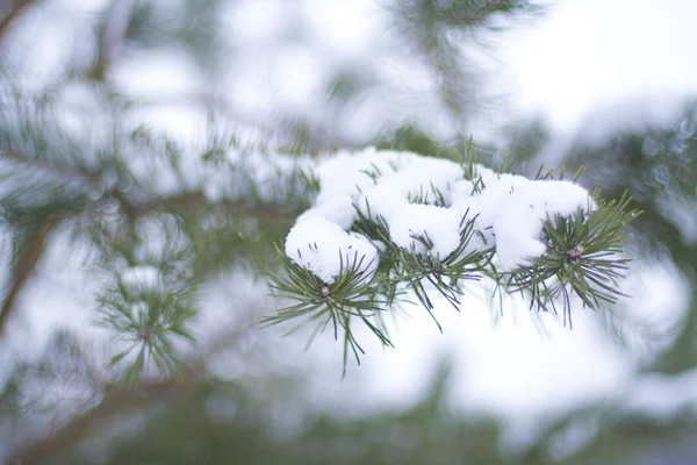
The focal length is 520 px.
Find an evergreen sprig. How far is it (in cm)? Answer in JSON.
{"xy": [425, 270], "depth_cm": 28.5}
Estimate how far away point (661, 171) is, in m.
0.423
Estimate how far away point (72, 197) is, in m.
0.410
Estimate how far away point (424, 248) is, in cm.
28.4
